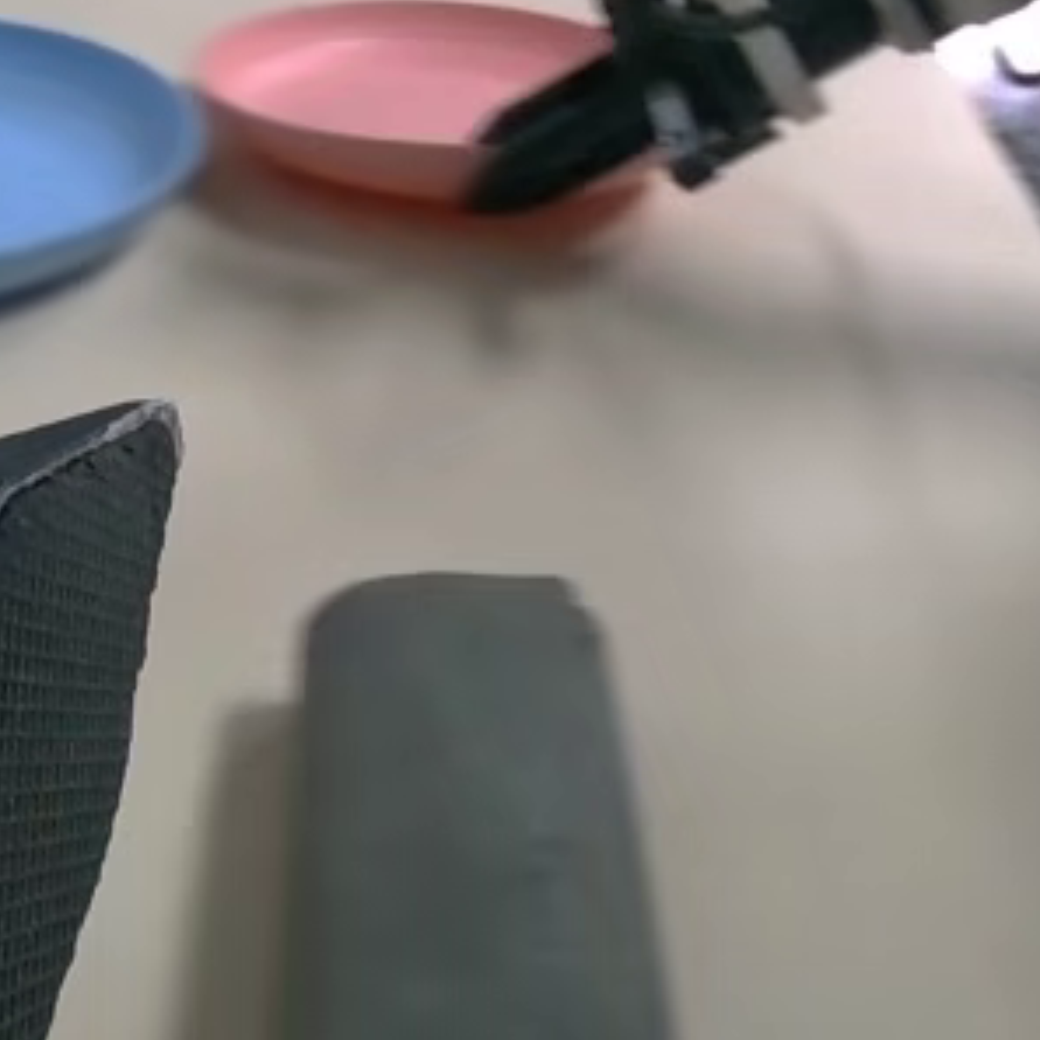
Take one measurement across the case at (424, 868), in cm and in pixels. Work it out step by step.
Real size ≈ 5.8 cm
Edge pixels: (285, 868), (646, 868)
Apparent size = 646 - 285 = 361 px
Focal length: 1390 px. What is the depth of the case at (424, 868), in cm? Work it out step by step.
Depth = focal length · real size / apparent size = 1390 · 5.8 / 361 = 22.3 cm
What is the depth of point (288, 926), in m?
0.213
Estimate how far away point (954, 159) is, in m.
0.583
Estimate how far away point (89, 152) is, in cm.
46.9
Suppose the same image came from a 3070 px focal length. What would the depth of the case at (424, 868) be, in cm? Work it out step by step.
Depth = focal length · real size / apparent size = 3070 · 5.8 / 361 = 49.3 cm
